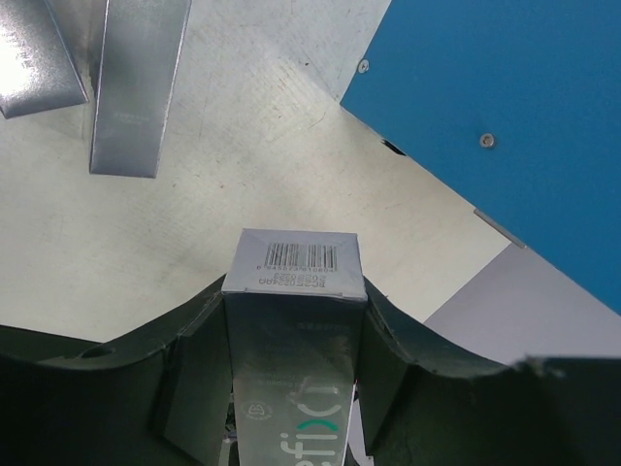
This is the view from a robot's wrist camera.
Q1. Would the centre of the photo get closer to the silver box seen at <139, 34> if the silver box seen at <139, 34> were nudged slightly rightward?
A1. yes

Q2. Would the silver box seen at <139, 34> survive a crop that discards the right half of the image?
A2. yes

